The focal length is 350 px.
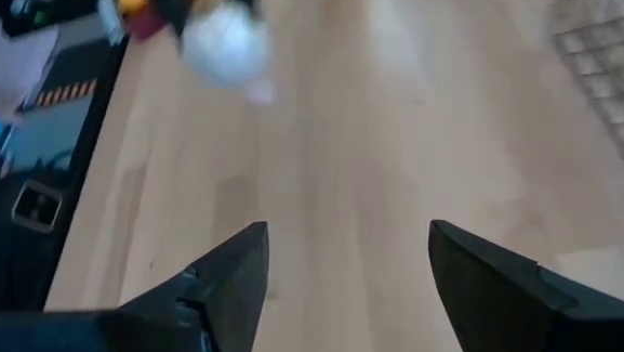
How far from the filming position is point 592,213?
0.853 feet

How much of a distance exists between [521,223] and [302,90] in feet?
0.853

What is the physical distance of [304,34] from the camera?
0.457 m

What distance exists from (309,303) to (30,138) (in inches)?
19.44

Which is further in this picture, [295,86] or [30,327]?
[295,86]

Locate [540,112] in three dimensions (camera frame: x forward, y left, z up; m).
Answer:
(0.312, -0.204, 0.057)

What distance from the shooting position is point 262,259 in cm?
9.3

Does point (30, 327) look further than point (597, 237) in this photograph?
No

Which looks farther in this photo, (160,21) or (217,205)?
(160,21)

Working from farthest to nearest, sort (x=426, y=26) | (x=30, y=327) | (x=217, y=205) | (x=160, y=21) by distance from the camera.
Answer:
(x=160, y=21) > (x=426, y=26) > (x=217, y=205) > (x=30, y=327)

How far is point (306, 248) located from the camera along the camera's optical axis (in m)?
0.310

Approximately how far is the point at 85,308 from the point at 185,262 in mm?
112

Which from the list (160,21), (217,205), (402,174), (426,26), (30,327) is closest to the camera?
(30,327)

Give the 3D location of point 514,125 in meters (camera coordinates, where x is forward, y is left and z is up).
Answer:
(0.313, -0.181, 0.045)

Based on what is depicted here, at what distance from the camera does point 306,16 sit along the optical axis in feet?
1.554

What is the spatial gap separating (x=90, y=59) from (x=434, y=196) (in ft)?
1.922

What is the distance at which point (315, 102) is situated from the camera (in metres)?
0.393

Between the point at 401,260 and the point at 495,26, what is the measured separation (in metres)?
0.276

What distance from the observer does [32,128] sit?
1.712 ft

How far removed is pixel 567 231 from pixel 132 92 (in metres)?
0.533

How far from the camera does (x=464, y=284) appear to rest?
0.084 m

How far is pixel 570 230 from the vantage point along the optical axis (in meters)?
0.259

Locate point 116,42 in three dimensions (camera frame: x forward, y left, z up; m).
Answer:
(0.580, 0.324, 0.220)
